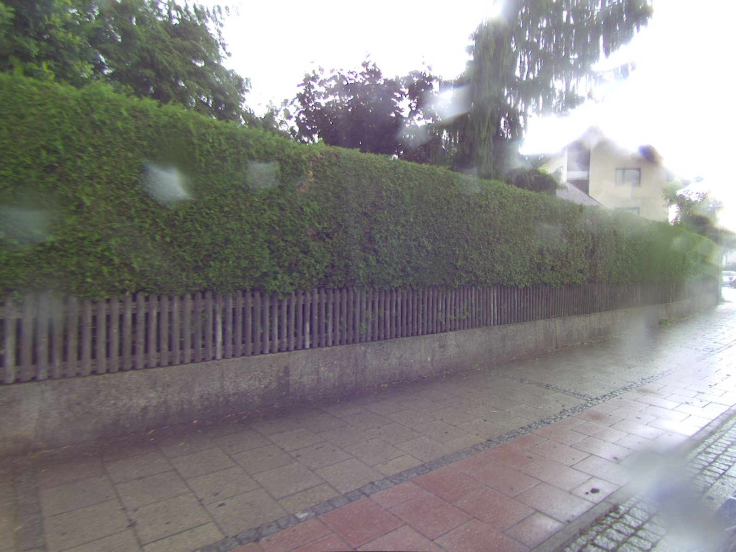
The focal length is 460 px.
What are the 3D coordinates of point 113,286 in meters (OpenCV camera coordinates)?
(-1.93, 0.08, 3.51)

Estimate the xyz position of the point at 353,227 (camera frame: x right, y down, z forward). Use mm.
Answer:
(-157, -496, 4826)

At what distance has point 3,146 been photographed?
9.97ft

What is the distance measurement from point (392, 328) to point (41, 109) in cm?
372

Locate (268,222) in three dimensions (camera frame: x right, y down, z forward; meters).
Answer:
(-0.91, -0.47, 4.22)

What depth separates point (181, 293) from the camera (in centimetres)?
384

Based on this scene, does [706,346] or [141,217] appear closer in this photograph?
[141,217]

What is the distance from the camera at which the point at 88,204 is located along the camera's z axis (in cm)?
336

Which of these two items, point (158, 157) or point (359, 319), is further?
point (359, 319)

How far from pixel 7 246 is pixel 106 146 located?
920 millimetres

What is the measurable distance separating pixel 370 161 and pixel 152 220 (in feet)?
7.84

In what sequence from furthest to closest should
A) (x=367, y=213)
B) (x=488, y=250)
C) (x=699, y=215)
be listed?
(x=699, y=215) → (x=488, y=250) → (x=367, y=213)

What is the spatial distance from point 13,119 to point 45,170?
13.8 inches

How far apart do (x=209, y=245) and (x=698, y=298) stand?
648 inches

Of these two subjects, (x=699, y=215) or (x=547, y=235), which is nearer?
(x=547, y=235)

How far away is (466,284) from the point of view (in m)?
6.17

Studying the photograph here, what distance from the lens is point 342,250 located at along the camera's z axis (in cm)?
477

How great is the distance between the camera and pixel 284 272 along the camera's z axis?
14.5 ft

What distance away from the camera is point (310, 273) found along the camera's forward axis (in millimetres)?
4550

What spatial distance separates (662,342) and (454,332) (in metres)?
4.92

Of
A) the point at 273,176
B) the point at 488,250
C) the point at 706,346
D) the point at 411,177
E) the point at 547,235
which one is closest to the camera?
the point at 273,176

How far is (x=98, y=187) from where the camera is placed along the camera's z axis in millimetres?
3364

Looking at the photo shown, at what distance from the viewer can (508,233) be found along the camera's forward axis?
261 inches
